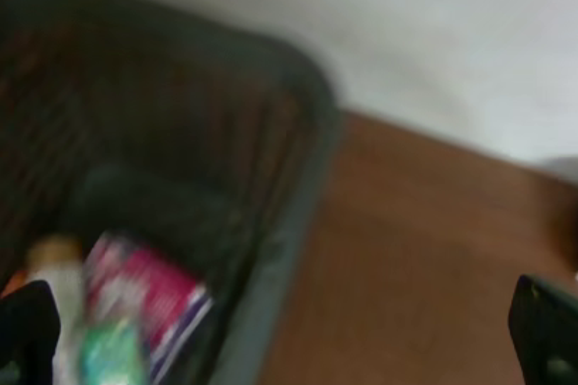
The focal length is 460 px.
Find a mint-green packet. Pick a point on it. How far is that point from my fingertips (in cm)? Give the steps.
Where the fingertips would meet: pixel (282, 304), depth ≈ 9.5 cm
Mint-green packet: pixel (114, 372), depth ≈ 37.5 cm
Ahead = object depth − fingertip depth = 37.5 − 9.5 = 28.0 cm
Right of the fingertips ≈ -14.1 cm
Down from the fingertips ≈ 15.6 cm
Straight-line distance = √(ahead² + right² + down²) = √(28.0² + (-14.1)² + 15.6²) = 35.0 cm
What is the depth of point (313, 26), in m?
0.582
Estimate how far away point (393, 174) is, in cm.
62.9
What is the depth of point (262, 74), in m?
0.361
